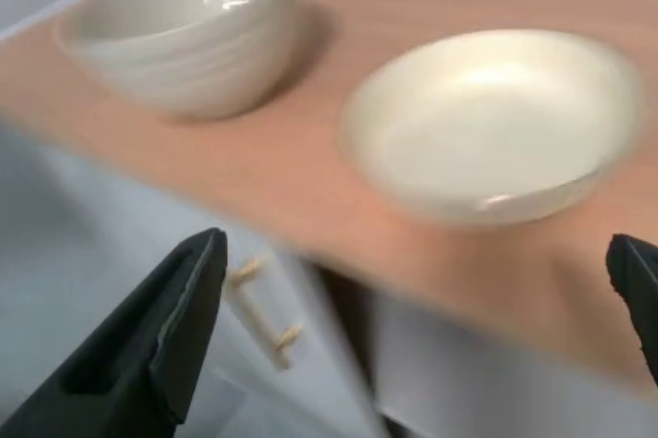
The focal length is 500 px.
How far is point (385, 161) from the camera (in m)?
0.26
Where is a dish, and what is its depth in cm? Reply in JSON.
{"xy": [492, 122], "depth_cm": 27.2}
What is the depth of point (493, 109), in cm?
28.1
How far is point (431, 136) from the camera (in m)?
0.27
